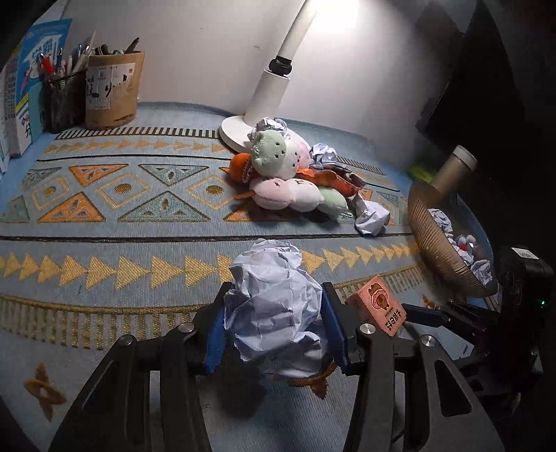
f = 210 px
Input: How far does the camera sit from the point at column 173, row 341? Round it.
Output: ~7 cm
Input: What's the camera's distance to the point at column 227, row 264? Round it.
Output: ~17 cm
Input: Please compare the point at column 435, row 288 and the point at column 269, row 301 and say which is nearer to the camera.
Output: the point at column 269, row 301
